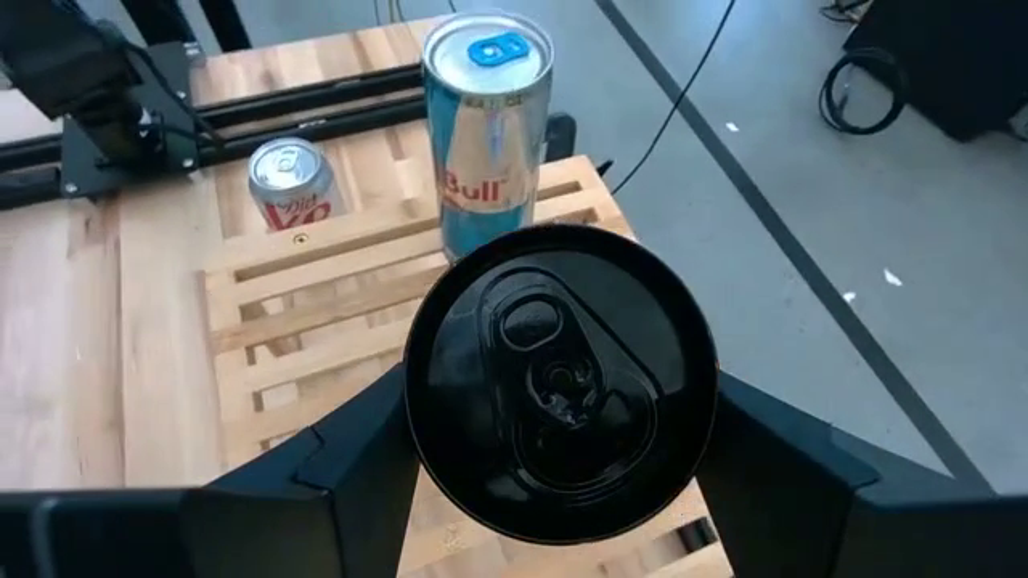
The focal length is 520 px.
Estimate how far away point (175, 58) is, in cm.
59.4
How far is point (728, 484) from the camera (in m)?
0.085
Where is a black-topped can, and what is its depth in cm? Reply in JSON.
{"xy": [559, 381], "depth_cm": 9.2}
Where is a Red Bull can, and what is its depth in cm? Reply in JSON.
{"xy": [487, 135], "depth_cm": 21.2}
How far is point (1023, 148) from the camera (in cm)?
188.8
